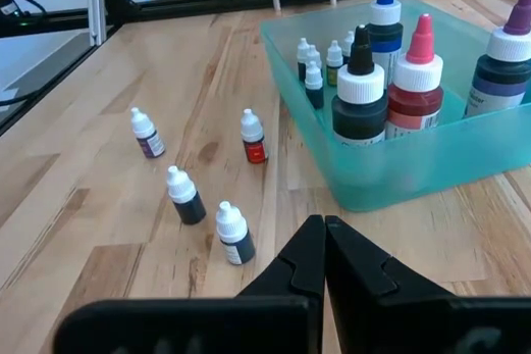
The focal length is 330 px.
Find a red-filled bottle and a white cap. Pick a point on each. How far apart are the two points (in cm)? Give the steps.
Red-filled bottle: pixel (415, 90), depth ≈ 19.4 cm
White cap: pixel (231, 221), depth ≈ 19.6 cm
Difference in the image plane ≈ 13.2 cm
Depth difference = 19.6 − 19.4 = 0.2 cm
Total distance = √(difference in the image plane² + depth difference²) = √(13.2² + 0.2²) = 13.2 cm
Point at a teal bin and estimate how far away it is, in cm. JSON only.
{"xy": [408, 166], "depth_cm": 21.1}
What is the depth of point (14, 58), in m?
2.258
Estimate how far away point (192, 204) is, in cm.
23.5
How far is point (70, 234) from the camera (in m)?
0.252
